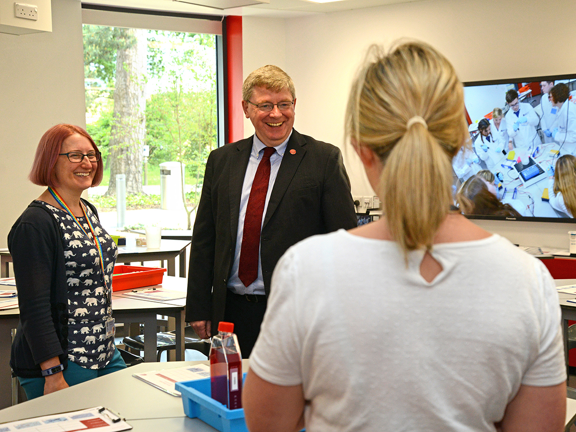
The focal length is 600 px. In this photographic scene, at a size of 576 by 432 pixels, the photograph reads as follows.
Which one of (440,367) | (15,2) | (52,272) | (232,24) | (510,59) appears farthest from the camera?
(232,24)

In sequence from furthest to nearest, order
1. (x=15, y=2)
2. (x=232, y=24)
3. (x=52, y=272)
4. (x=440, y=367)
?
(x=232, y=24)
(x=15, y=2)
(x=52, y=272)
(x=440, y=367)

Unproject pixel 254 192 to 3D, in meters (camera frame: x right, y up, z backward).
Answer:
(-0.13, 0.09, -2.31)

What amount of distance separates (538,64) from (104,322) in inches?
173

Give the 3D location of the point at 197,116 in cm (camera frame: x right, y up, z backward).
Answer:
(-100, 110, -665)

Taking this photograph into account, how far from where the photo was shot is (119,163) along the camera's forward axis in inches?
249

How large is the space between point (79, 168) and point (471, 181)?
4.05m

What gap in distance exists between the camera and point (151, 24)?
624 cm

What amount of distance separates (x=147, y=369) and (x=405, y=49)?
1489mm

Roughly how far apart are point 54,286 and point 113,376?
36 centimetres

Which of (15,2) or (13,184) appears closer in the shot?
(15,2)

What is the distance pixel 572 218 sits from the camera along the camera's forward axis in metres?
4.91

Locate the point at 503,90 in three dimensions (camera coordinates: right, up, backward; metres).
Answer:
(1.88, 1.09, -5.25)

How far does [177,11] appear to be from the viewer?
6326 mm

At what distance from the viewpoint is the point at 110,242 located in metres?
2.27

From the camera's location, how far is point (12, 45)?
206 inches

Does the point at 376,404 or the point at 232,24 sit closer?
the point at 376,404

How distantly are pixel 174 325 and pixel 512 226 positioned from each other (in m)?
3.04

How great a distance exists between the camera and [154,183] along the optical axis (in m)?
6.51

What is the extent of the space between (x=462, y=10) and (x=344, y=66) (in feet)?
4.28

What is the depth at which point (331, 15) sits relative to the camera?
20.6ft

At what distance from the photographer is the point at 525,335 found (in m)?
0.87

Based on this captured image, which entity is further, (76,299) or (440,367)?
(76,299)
